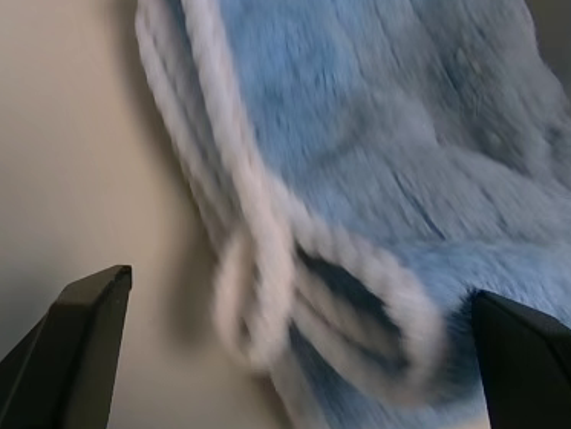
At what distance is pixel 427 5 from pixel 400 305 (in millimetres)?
117

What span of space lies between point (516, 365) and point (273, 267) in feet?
0.206

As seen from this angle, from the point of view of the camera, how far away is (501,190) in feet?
0.540

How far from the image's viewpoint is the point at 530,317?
107 millimetres

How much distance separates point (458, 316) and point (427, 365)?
1.3 cm

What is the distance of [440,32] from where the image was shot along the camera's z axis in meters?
0.205

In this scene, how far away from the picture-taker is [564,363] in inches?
3.65

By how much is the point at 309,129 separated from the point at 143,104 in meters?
0.059

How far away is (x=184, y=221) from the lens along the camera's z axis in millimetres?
197

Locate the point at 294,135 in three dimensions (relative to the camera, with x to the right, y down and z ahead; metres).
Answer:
(0.002, -0.023, 0.183)

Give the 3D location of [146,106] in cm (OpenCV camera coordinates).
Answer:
(-4.7, -3.6, 20.5)

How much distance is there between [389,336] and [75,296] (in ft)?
0.244

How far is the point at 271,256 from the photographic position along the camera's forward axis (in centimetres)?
14.9

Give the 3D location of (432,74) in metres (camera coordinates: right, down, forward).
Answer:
(0.047, -0.045, 0.203)

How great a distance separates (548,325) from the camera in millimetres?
103

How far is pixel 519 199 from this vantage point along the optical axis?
0.164 meters

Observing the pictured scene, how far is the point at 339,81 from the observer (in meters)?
0.192

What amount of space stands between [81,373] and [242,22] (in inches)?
4.96
